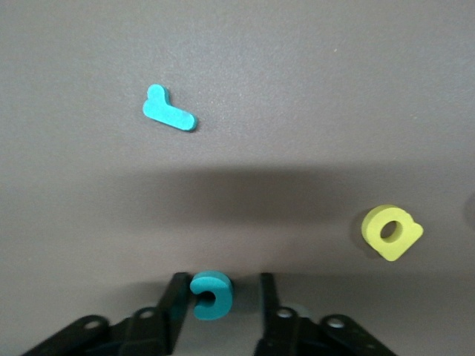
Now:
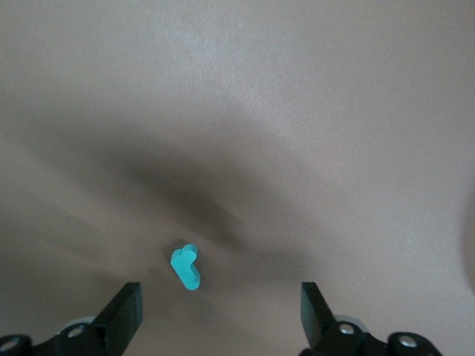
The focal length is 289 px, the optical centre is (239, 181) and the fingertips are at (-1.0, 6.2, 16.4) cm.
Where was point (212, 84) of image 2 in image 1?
out of view
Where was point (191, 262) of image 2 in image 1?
[163, 96]
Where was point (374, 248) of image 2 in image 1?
out of view
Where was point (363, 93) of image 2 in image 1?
out of view
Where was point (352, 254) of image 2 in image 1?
out of view
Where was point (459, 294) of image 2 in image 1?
out of view
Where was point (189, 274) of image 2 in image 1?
[173, 112]
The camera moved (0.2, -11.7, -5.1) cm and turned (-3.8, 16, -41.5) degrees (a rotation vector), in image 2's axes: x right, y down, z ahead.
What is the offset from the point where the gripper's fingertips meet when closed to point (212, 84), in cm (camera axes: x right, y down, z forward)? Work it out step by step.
Same point in image 1: out of view, so can't triangulate
Estimated depth ≈ 15.4 cm
Right of the camera = (x - centre x) * depth / focal length = (212 - 239) * 15.4 / 289 = -1.4 cm
Down from the camera = (y - centre y) * depth / focal length = (84 - 181) * 15.4 / 289 = -5.2 cm
From the fingertips = (right, down, depth) - fingertips = (-1.4, -5.2, 15.4) - (-1.0, 6.2, 16.4) = (-0.4, -11.4, -1.0) cm
Between the fingers? no
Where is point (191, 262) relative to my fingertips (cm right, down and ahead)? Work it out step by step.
Same point in image 1: (163, 96)
Lens distortion: small
Corrected for the turn = (163, 96) rotated by (3.8, -16, 41.5) degrees = (168, 6)
Disparity in y = 6 - 262 = -256 px
Pixels from centre = 6 - 181 = -175 px
Depth = (focal length * move down - pixels from centre * move ahead) / disparity = (289 * (-11.7) - (-175) * (-5.1)) / (-256) = (-3381.3 - 892.5) / (-256) = -4273.8 / (-256) = 16.7 cm
Right of the camera = (x - centre x) * depth / focal length = (191 - 239) * 16.7 / 289 = -2.8 cm
Down from the camera = (y - centre y) * depth / focal length = (262 - 181) * 16.7 / 289 = 4.7 cm
From the fingertips = (right, down, depth) - fingertips = (-2.8, 4.7, 16.7) - (-1.0, 6.2, 16.4) = (-1.8, -1.5, 0.3) cm
Between the fingers? maybe
